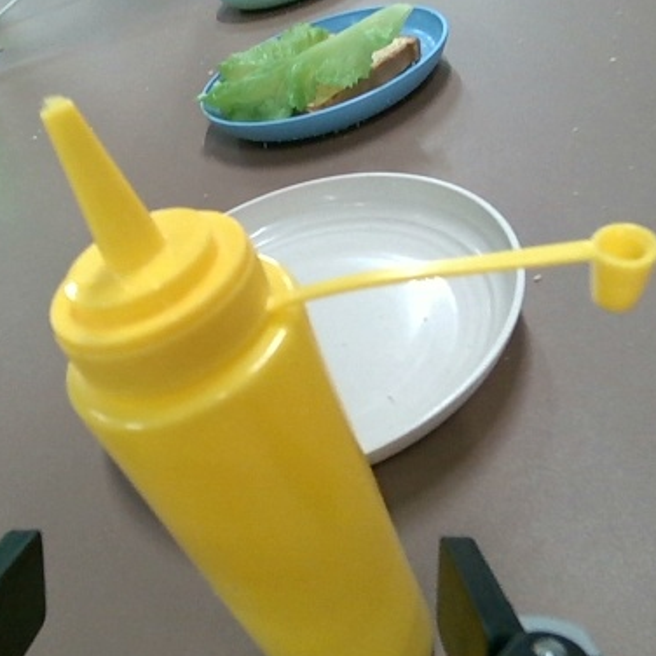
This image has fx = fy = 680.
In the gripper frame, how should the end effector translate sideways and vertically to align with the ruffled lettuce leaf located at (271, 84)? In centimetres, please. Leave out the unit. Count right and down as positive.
-0.1, -18.0
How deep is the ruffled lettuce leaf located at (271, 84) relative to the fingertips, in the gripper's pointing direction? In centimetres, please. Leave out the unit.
34.9
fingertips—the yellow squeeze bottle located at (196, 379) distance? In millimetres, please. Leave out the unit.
75
